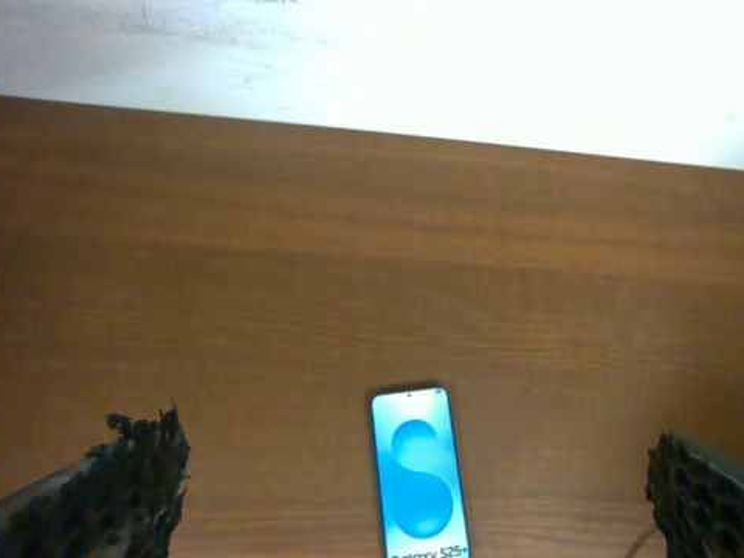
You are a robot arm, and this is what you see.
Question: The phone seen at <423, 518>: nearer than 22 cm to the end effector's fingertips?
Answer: no

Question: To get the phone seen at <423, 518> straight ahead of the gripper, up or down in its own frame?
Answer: down

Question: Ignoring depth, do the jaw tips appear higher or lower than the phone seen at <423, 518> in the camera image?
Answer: higher

